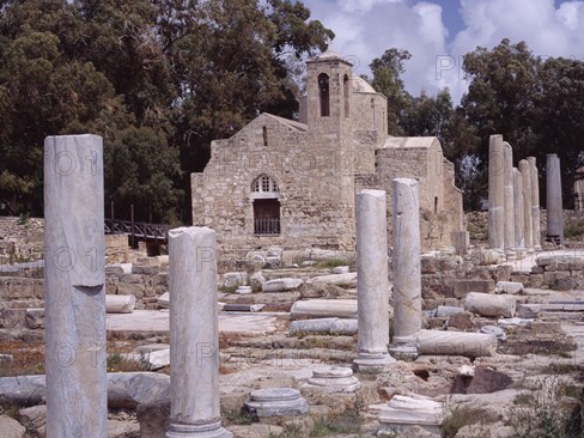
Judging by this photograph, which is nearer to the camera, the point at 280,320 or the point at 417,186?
the point at 417,186

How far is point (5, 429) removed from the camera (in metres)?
7.95

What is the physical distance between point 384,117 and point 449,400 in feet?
106

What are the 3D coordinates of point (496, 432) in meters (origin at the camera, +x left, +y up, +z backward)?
(-1.71, -1.79, -7.71)

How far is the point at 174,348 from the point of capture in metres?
7.89

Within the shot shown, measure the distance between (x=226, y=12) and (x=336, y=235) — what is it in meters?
14.0

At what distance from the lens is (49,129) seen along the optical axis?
38071 mm

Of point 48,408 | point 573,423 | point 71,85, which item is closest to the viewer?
point 48,408

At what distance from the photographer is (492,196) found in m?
26.4

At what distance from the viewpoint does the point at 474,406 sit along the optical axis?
867 centimetres

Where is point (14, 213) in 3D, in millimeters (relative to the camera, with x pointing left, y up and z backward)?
(11871, 232, -39974)

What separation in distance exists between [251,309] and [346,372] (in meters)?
8.94

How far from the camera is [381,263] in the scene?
11.7 m

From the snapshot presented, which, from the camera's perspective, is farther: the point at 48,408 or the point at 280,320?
the point at 280,320

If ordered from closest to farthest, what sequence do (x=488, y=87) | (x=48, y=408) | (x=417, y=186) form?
(x=48, y=408), (x=417, y=186), (x=488, y=87)

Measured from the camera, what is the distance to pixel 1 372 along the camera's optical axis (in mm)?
11209

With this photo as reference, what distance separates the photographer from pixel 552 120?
50132 mm

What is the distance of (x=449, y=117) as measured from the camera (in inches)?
2101

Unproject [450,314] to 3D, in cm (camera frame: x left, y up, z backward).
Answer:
(-261, -157, -1518)

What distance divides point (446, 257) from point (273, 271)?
212 inches

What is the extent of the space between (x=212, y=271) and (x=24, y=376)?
292cm

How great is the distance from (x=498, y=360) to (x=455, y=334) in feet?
2.45

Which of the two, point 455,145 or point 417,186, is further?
point 455,145
